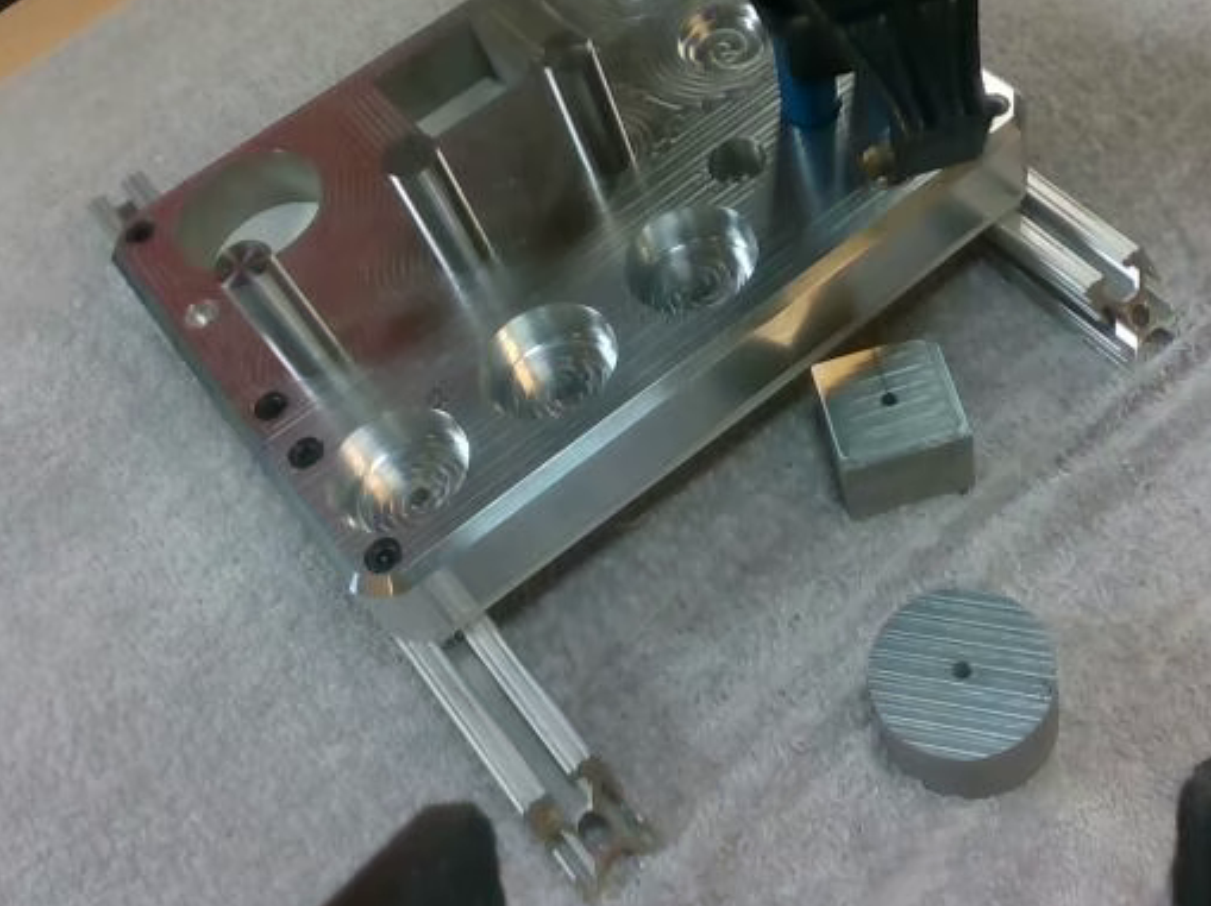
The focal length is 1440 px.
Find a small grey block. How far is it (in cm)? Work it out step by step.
Pixel: (893, 417)
Edge pixels: (877, 348), (915, 500)
Size in pixels = sqrt((915 - 877)^2 + (500 - 348)^2) = 157 px
True size ≈ 4.7 cm
Depth = focal length * true size / size in pixels = 1440 * 4.7 / 157 = 43.1 cm
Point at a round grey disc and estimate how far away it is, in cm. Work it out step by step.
Pixel: (962, 662)
Edge pixels: (963, 593), (963, 795)
Size in pixels = 795 - 593 = 202 px
True size ≈ 5.3 cm
Depth = focal length * true size / size in pixels = 1440 * 5.3 / 202 = 37.8 cm
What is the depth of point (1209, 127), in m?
0.499
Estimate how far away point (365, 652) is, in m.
0.446
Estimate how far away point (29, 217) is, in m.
0.576
